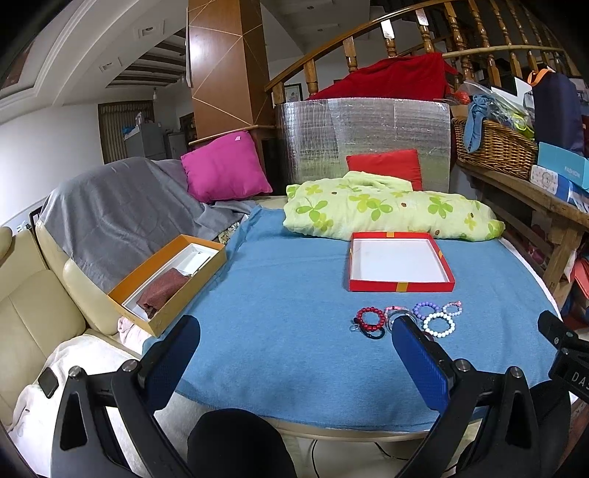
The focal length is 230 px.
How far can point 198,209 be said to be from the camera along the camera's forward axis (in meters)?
0.877

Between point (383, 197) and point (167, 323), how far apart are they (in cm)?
74.7

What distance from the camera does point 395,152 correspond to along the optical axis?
1.069 m

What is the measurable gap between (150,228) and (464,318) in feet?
3.128

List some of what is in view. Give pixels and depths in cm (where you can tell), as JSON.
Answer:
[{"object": "red box", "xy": [399, 261], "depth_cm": 58.0}, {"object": "orange box", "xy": [145, 268], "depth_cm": 57.6}, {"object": "cream sofa", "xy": [33, 313]}, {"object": "green floral quilt", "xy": [387, 209], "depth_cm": 67.8}]

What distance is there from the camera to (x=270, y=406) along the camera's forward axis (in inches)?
11.83

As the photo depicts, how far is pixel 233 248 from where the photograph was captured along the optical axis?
775 mm

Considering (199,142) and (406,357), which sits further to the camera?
(199,142)

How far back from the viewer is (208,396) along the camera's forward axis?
1.038 ft

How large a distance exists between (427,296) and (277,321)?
343 mm

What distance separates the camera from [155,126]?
3409 mm

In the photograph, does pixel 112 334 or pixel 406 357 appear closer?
pixel 406 357

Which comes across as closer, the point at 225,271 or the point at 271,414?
the point at 271,414

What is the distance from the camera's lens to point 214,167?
95.2cm

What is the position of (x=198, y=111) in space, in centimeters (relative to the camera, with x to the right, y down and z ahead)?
(-55.7, -81.9, 104.0)

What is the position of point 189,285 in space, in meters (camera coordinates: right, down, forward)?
(-0.276, 0.089, 0.549)

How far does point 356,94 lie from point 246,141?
0.659m

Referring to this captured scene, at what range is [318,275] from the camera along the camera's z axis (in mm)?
586
